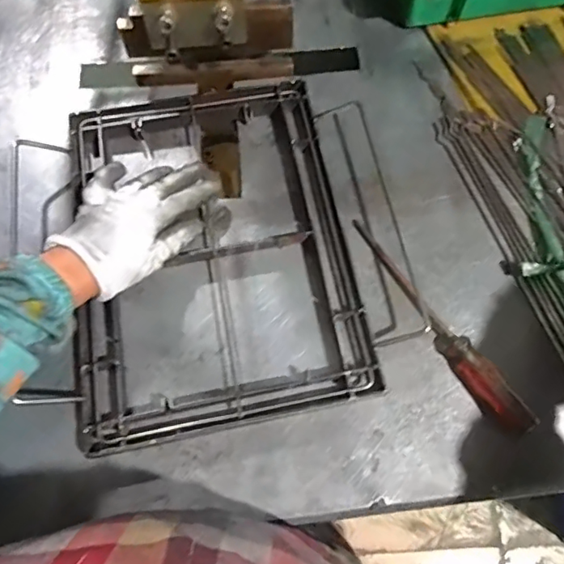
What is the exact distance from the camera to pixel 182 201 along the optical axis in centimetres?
47.5

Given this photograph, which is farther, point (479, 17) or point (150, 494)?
point (479, 17)

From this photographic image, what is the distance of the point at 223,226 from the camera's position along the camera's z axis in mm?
509

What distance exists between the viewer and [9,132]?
54.7cm

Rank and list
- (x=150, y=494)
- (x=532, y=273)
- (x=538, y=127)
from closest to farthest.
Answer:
(x=150, y=494)
(x=532, y=273)
(x=538, y=127)

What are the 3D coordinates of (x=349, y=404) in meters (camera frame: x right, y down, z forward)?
(0.055, 0.099, 0.437)

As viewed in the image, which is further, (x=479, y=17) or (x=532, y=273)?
(x=479, y=17)

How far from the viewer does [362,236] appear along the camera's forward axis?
50.1cm

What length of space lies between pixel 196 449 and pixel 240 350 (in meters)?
0.09

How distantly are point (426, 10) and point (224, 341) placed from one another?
421 millimetres

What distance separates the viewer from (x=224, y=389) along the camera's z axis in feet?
1.48

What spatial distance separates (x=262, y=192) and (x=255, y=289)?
102 mm

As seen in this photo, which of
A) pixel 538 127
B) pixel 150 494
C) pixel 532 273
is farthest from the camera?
pixel 538 127

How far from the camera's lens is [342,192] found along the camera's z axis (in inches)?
20.37

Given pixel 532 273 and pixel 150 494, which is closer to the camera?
pixel 150 494

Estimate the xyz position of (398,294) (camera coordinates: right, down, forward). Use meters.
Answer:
(0.106, 0.011, 0.483)

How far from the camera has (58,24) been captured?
1.967ft

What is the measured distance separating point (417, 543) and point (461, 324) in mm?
892

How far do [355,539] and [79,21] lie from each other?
43.50 inches

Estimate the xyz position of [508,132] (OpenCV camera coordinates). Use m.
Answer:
(0.231, -0.153, 0.531)

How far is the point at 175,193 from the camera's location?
1.561 feet

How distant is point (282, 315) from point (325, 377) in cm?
6.8

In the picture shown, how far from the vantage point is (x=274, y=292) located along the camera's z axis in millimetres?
486
